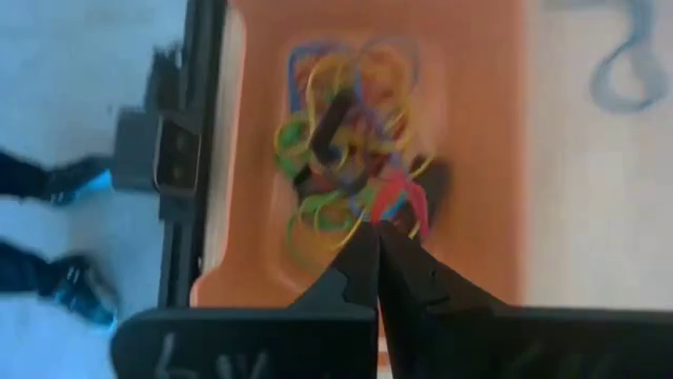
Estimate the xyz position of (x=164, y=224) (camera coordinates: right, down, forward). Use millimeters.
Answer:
(-113, 23, 226)

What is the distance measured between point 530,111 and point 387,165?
11.6cm

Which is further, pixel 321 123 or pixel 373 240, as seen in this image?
pixel 321 123

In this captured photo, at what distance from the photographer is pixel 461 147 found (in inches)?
8.21

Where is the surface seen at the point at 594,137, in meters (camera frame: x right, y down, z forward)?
(0.175, -0.036, 0.229)

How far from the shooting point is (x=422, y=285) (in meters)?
0.068

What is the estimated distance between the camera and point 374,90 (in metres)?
0.224

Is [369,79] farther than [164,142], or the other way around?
[369,79]

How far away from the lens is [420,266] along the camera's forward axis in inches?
3.06

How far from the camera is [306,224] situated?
219mm

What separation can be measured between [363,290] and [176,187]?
0.161m

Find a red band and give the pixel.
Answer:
(398, 200)

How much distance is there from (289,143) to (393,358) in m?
0.158

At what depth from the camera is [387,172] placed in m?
0.194

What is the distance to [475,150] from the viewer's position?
0.194m

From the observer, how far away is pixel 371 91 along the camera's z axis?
8.80 inches

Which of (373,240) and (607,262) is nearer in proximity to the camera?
(373,240)

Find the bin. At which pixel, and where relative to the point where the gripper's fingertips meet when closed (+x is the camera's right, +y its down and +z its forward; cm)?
[352,158], offset (0.0, -3.6, 8.3)

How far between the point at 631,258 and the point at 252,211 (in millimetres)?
244
